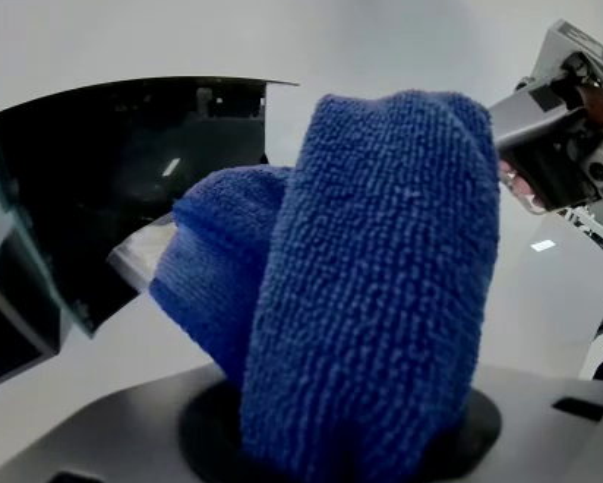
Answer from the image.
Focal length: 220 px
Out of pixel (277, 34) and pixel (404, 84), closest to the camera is pixel (277, 34).
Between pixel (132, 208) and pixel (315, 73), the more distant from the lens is pixel (315, 73).
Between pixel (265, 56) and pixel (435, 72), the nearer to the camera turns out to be pixel (265, 56).
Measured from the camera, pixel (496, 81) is 391 millimetres away.
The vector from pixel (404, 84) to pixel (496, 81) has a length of 336 millimetres.
